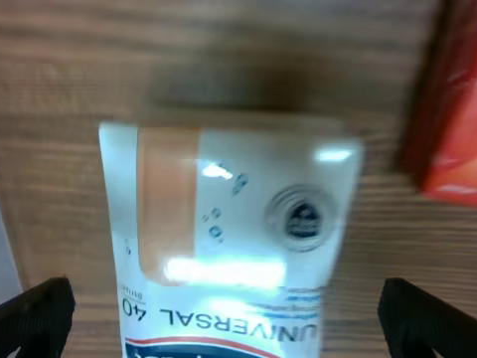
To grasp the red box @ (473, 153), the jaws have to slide right.
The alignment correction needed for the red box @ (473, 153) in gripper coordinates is 74 millimeters right and 39 millimeters up.
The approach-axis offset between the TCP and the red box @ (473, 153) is 17 millimeters.
